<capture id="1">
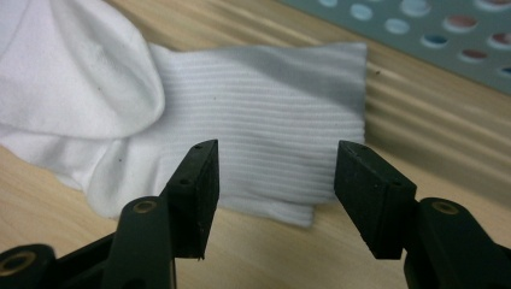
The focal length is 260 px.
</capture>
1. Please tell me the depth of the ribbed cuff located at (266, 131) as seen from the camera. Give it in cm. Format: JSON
{"estimate_cm": 13.5}
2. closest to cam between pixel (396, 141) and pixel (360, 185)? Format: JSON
{"estimate": "pixel (360, 185)"}
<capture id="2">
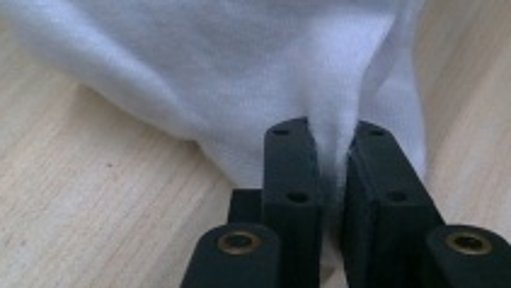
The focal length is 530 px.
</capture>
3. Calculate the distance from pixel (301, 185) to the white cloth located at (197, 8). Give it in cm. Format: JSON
{"estimate_cm": 3.9}
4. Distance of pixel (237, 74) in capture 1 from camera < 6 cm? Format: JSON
{"estimate": false}
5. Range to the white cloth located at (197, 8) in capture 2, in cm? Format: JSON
{"estimate_cm": 9.7}
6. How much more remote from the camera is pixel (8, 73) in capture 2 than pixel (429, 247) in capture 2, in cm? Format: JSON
{"estimate_cm": 7.0}
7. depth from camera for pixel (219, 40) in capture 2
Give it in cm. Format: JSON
{"estimate_cm": 9.2}
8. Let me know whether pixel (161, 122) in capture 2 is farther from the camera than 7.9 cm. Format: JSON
{"estimate": true}
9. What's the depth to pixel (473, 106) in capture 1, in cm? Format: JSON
{"estimate_cm": 12.2}
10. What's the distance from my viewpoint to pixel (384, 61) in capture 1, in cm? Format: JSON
{"estimate_cm": 12.8}
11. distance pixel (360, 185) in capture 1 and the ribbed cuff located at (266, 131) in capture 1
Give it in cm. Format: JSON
{"estimate_cm": 6.2}
